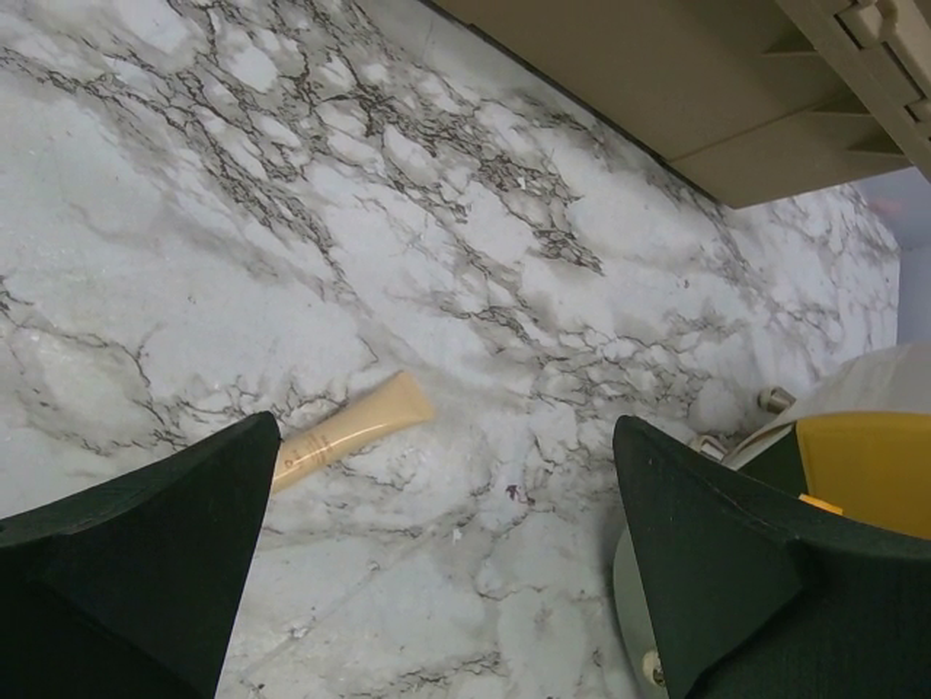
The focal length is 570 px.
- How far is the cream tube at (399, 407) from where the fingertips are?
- roughly 0.147 m
